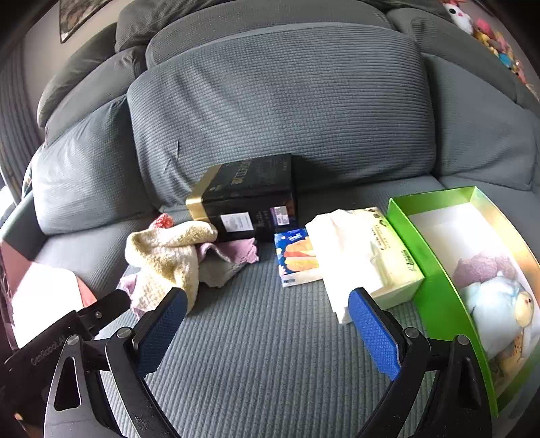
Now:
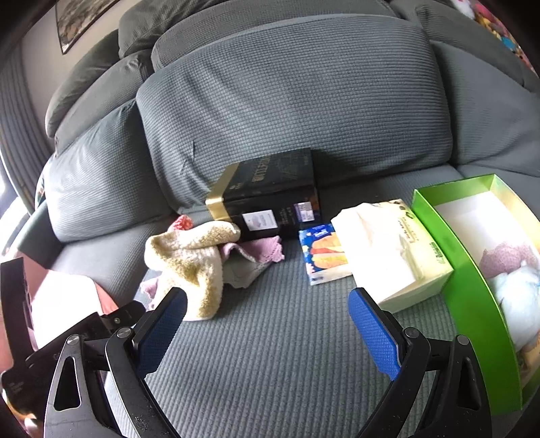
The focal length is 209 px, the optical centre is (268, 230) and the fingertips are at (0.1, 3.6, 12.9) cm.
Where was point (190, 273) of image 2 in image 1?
[168, 270]
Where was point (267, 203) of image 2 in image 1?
[245, 205]
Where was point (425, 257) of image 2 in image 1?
[396, 265]
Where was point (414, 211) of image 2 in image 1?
[389, 219]
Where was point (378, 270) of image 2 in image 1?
[348, 274]
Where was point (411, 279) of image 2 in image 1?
[379, 285]
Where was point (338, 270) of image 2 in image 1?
[310, 273]
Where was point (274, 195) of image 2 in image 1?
[252, 199]
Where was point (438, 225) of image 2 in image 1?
[411, 234]
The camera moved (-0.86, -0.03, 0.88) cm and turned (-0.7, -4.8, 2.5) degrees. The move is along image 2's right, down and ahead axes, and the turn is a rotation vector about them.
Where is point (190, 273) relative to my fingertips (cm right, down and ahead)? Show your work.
Same point in image 1: (168, 270)
Lens distortion: small
With the camera's turn undone = (168, 270) rotated by (0.7, 4.8, -2.5) degrees = (191, 270)
Disparity in y = 270 − 273 = -3 px, too small to triangulate
Depth ≈ 24.3 cm
Right of the camera ≈ -9.6 cm
Down from the camera ≈ 5.4 cm
Offset = (right, down, depth) − fingertips = (-9.6, 5.4, 24.3) − (0.1, 3.6, 12.9) = (-9.7, 1.8, 11.4) cm
Is that point where the fingertips would close? no
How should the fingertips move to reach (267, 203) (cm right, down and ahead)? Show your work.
Same point in image 1: (245, 205)
Lens distortion: small
With the camera's turn undone = (245, 205) rotated by (0.7, 4.8, -2.5) degrees = (261, 203)
Disparity in x = 261 − 267 = -6 px, too small to triangulate
Depth ≈ 26.5 cm
Right of the camera = (x − centre x) × depth ÷ focal length = (267 − 268) × 26.5 ÷ 209 = -0.1 cm
Down from the camera = (y − centre y) × depth ÷ focal length = (203 − 230) × 26.5 ÷ 209 = -3.4 cm
Offset = (right, down, depth) − fingertips = (-0.1, -3.4, 26.5) − (0.1, 3.6, 12.9) = (-0.2, -7.0, 13.6) cm
Is that point where the fingertips would close? no
